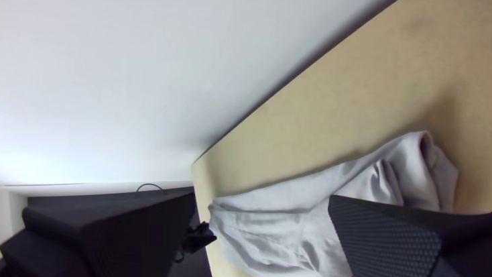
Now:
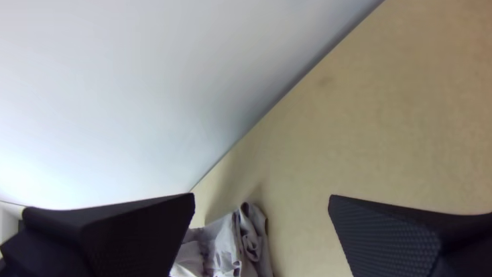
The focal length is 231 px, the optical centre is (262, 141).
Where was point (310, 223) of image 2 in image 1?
hidden
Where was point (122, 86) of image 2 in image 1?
[93, 35]
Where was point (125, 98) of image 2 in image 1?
[102, 51]
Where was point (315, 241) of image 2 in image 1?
hidden
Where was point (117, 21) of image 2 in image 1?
out of view
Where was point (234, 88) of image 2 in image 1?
[269, 23]
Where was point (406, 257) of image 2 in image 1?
on the gripper
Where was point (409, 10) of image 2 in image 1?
out of view
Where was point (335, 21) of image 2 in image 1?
out of view
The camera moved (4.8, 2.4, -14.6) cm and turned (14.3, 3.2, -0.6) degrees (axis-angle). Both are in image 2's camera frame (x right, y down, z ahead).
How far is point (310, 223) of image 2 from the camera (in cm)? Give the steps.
Match in image 1: hidden, so can't triangulate
Depth by eye ≈ 34.5 cm
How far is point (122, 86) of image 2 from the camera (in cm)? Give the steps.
Match in image 1: (93, 35)
Lens distortion: too large to triangulate
Depth by eye ≈ 34.9 cm
